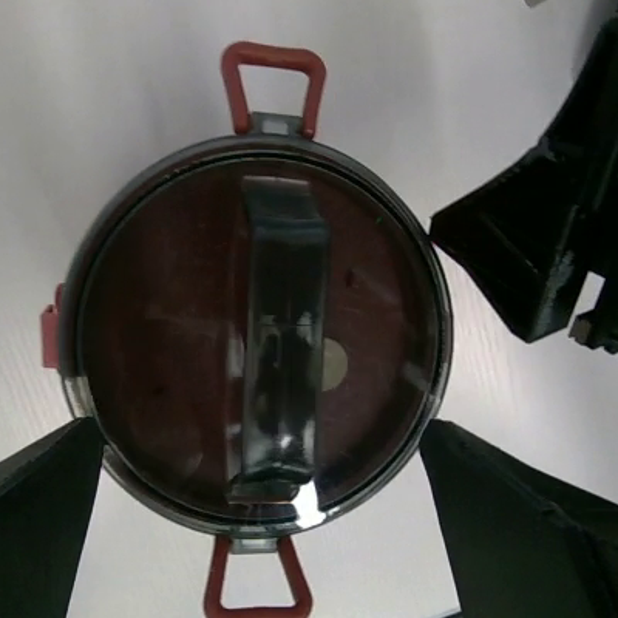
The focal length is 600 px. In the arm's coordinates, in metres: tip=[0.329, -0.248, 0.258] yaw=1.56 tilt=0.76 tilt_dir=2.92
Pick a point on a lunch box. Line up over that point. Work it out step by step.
Lunch box: at (166, 337)
Where the gripper would land: (247, 409)
Offset right in the image ≈ -0.023 m
Offset up in the image ≈ 0.018 m
Image right, in the arm's axes = (cos(yaw), sin(yaw)) = (cos(1.56), sin(1.56)) = (0.011, 1.000)
Image up, in the arm's axes = (-sin(yaw), cos(yaw)) = (-1.000, 0.011)
Move = offset right × image right + offset up × image up = -0.023 × (0.011, 1.000) + 0.018 × (-1.000, 0.011) = (-0.018, -0.023) m
Goal = tip + move = (0.329, -0.248) + (-0.018, -0.023) = (0.311, -0.271) m
Distance to move = √((-0.018)² + (-0.023)²) = 0.029 m
Already lined up (within 0.02 m)? 0.029 ≥ 0.02, so no
